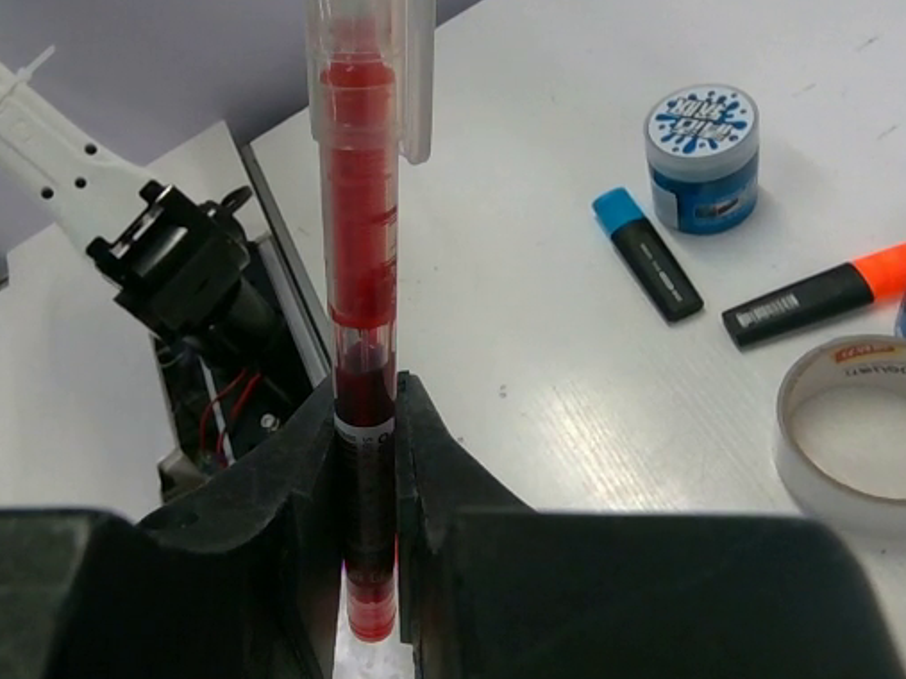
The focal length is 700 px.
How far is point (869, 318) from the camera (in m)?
0.381
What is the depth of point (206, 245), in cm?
42.5
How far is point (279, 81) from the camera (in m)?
0.723
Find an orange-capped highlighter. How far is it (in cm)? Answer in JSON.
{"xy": [874, 277], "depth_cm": 37.7}
